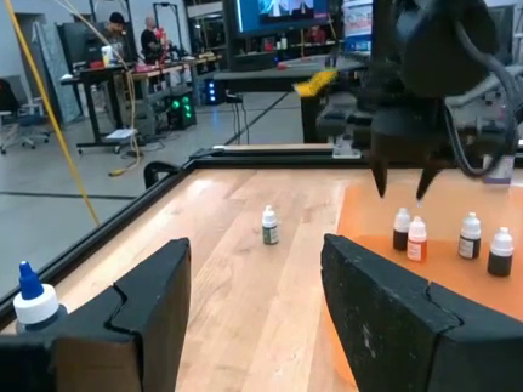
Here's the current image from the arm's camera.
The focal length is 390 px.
If the image were spun half a turn in its own plane, would the bottle located at (39, 311) lie to the left or right of the white cap located at (500, 250)?
Right.
If I poke the right side of the bottle located at (39, 311), as seen in the image, does it move closer to the white cap located at (500, 250)?
No.
A scanner reads this picture one horizontal line at a time, beginning with the bottom line. Which of the bottle located at (39, 311) or the white cap located at (500, 250) does it reach first?
The bottle.
